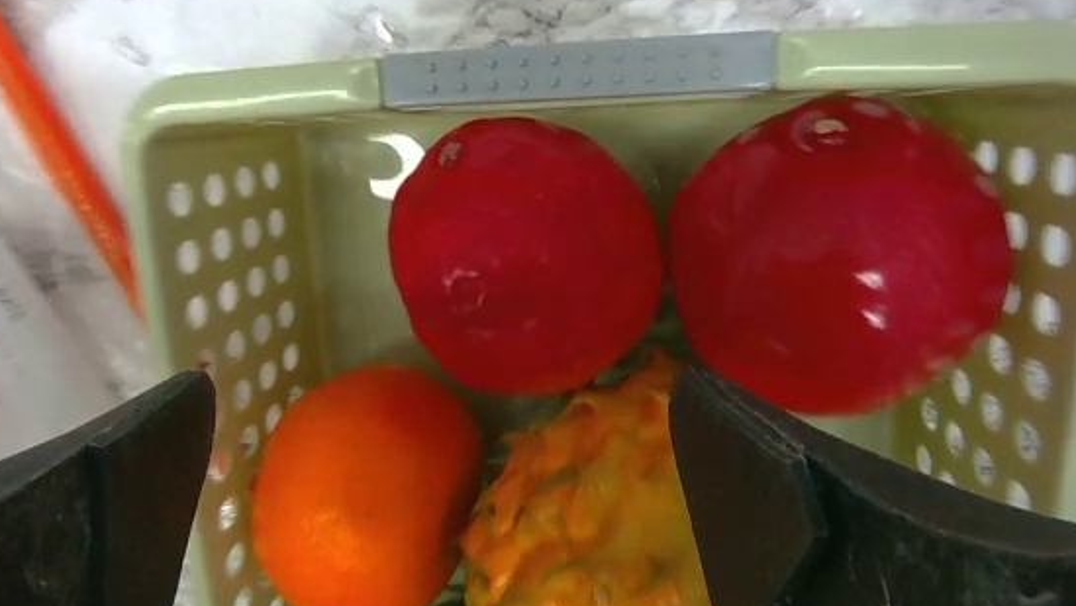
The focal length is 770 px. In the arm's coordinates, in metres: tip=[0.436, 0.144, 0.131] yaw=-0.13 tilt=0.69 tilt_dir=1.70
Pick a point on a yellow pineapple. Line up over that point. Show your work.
Yellow pineapple: at (620, 583)
Where the gripper would land: (477, 331)
Gap right in the picture ≈ 0.036 m
Gap up in the picture ≈ -0.055 m
Picture right, in the arm's axes = (cos(yaw), sin(yaw)) = (cos(-0.13), sin(-0.13)) = (0.992, -0.130)
Picture up, in the arm's axes = (-sin(yaw), cos(yaw)) = (0.130, 0.992)
Move = gap right × picture right + gap up × picture up = 0.036 × (0.992, -0.130) + (-0.055) × (0.130, 0.992) = (0.029, -0.059) m
Target = tip + move = (0.436, 0.144) + (0.029, -0.059) = (0.465, 0.085) m
Length of the move = √(0.029² + (-0.059)²) = 0.066 m
Lined up to begin with (within 0.02 m)? 0.066 ≥ 0.02, so no
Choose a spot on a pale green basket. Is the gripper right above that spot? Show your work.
Pale green basket: at (220, 250)
Where the gripper would land: (477, 331)
Gap right in the picture ≈ -0.073 m
Gap up in the picture ≈ 0.016 m
Picture right, in the arm's axes = (cos(yaw), sin(yaw)) = (cos(-0.13), sin(-0.13)) = (0.992, -0.130)
Picture up, in the arm's axes = (-sin(yaw), cos(yaw)) = (0.130, 0.992)
Move = gap right × picture right + gap up × picture up = -0.073 × (0.992, -0.130) + 0.016 × (0.130, 0.992) = (-0.070, 0.025) m
Target = tip + move = (0.436, 0.144) + (-0.070, 0.025) = (0.366, 0.169) m
Length of the move = √((-0.070)² + 0.025²) = 0.074 m
Lined up (within 0.02 m)? 0.074 ≥ 0.02, so no
